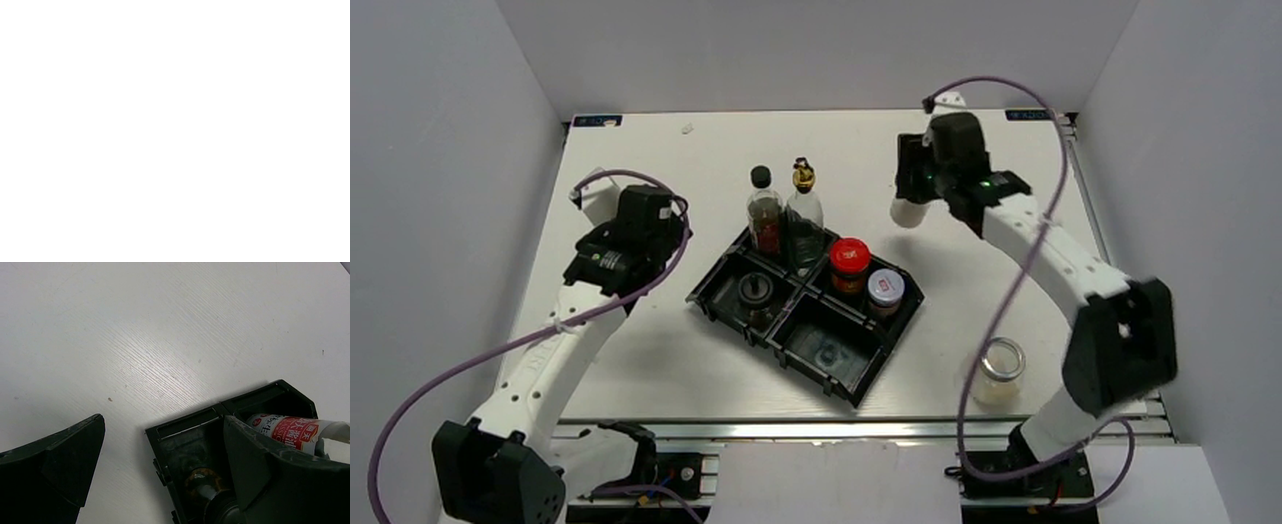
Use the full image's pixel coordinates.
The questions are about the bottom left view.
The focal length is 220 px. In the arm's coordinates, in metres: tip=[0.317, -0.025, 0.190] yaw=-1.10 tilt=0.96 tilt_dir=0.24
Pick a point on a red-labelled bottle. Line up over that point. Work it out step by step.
Red-labelled bottle: pixel (284, 428)
Where the gripper would land: (131, 411)
Offset right in the picture ≈ 0.170 m
Offset up in the picture ≈ -0.020 m
Picture right, in the arm's axes = (cos(yaw), sin(yaw)) = (cos(-1.10), sin(-1.10)) = (0.454, -0.891)
Picture up, in the arm's axes = (-sin(yaw), cos(yaw)) = (0.891, 0.454)
Move = offset right × picture right + offset up × picture up = 0.170 × (0.454, -0.891) + (-0.020) × (0.891, 0.454) = (0.059, -0.161) m
Target = tip + move = (0.317, -0.025) + (0.059, -0.161) = (0.376, -0.186) m
Length of the move = √(0.059² + (-0.161)²) = 0.171 m
Lined up before moving (within 0.02 m)? 0.171 ≥ 0.02, so no
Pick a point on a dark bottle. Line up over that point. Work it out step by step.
Dark bottle: pixel (219, 494)
Where the gripper would land: (131, 411)
Offset right in the picture ≈ 0.097 m
Offset up in the picture ≈ -0.102 m
Picture right, in the arm's axes = (cos(yaw), sin(yaw)) = (cos(-1.10), sin(-1.10)) = (0.454, -0.891)
Picture up, in the arm's axes = (-sin(yaw), cos(yaw)) = (0.891, 0.454)
Move = offset right × picture right + offset up × picture up = 0.097 × (0.454, -0.891) + (-0.102) × (0.891, 0.454) = (-0.047, -0.133) m
Target = tip + move = (0.317, -0.025) + (-0.047, -0.133) = (0.270, -0.158) m
Length of the move = √((-0.047)² + (-0.133)²) = 0.141 m
Lined up before moving (within 0.02 m)? 0.141 ≥ 0.02, so no
